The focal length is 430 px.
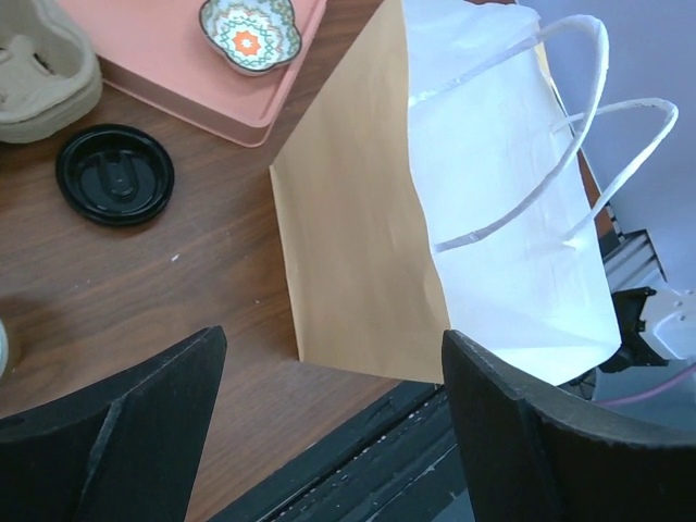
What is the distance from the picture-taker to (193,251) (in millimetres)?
409

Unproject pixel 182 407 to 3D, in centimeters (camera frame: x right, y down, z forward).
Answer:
(-4.5, 3.7, 10.9)

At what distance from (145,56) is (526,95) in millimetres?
351

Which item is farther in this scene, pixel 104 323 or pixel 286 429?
pixel 286 429

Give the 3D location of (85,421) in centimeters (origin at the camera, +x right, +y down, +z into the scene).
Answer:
(-4.5, 2.6, 6.9)

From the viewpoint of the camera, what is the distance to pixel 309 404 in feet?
1.43

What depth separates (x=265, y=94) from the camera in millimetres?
449

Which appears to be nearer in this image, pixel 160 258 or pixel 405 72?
pixel 405 72

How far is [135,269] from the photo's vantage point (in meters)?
0.38

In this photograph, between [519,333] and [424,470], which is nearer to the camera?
[519,333]

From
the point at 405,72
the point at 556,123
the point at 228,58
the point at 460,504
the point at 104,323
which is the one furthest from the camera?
the point at 460,504

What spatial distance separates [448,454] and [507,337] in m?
0.30

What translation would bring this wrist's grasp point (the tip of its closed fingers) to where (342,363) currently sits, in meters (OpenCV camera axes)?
(-0.002, 0.053, 0.184)

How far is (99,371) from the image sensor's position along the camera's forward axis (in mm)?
360

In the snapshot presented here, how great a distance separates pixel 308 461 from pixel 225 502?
8.5cm

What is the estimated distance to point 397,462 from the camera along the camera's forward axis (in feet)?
1.52

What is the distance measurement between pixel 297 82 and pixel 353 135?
269mm

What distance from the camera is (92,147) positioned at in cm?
36.2

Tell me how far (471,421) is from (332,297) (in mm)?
227

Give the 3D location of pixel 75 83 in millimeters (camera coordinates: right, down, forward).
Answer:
(-210, -137, 315)

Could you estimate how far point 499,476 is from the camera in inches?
3.55

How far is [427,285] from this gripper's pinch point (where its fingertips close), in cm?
7.5

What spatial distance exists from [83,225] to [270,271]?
172 millimetres

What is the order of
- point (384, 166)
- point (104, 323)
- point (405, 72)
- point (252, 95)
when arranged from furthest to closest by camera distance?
point (252, 95) > point (104, 323) > point (384, 166) > point (405, 72)

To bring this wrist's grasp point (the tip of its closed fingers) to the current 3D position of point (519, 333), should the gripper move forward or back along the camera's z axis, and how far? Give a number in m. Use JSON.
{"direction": "forward", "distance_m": 0.100}

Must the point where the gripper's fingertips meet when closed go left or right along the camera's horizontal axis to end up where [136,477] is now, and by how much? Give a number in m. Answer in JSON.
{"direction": "left", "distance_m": 0.037}

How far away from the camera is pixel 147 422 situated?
0.09m
